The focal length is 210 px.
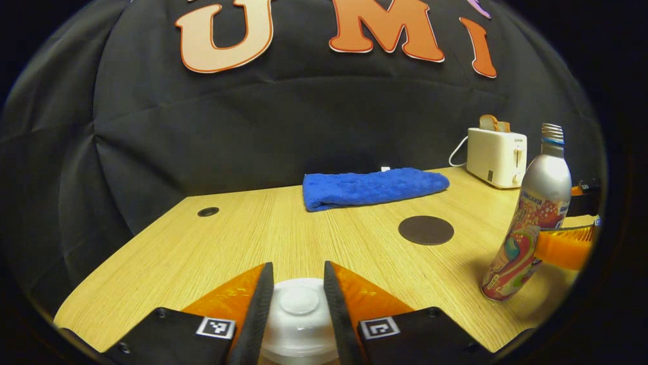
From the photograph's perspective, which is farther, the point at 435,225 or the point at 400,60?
the point at 400,60

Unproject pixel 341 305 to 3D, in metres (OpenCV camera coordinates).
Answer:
(0.012, 0.073, 0.091)

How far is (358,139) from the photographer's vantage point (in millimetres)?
540

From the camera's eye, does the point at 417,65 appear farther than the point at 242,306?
Yes

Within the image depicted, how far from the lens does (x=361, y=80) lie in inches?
18.39

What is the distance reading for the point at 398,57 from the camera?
43.4 centimetres

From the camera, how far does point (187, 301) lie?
16.1cm

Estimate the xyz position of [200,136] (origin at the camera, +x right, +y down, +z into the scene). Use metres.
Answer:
(-0.325, -0.142, 0.463)

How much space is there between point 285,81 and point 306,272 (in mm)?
472

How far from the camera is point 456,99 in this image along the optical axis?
489mm

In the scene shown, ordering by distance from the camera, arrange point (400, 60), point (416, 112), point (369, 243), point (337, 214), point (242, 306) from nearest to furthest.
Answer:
point (242, 306), point (369, 243), point (337, 214), point (400, 60), point (416, 112)

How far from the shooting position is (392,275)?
0.677 feet

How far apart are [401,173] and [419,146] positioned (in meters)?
0.144

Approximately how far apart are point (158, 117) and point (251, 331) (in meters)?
0.612

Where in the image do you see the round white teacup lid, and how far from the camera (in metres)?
(299, 305), 0.113 metres

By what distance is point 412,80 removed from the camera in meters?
0.469

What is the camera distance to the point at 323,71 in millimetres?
448

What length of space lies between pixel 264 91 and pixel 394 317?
535 millimetres
